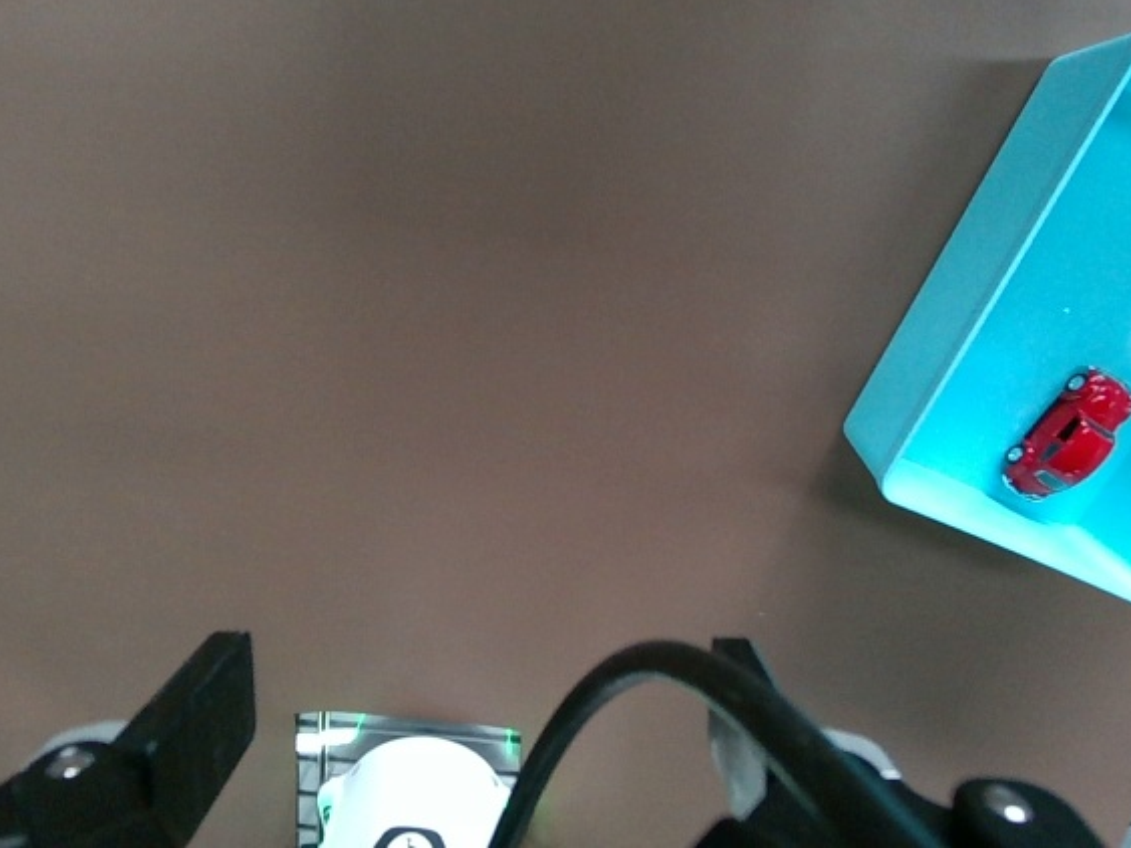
> With the toy as the fixed target, is the blue box seen at column 1049, row 284 moved down or up in the image?
down
> Given a maximum jaw aperture of 10 centimeters, is the toy too wide to be grasped between the jaws? Yes or no?
No.
> Which horizontal direction should the blue box seen at column 1049, row 284 be moved so that it is in the centre of the image, not off to one side?
left
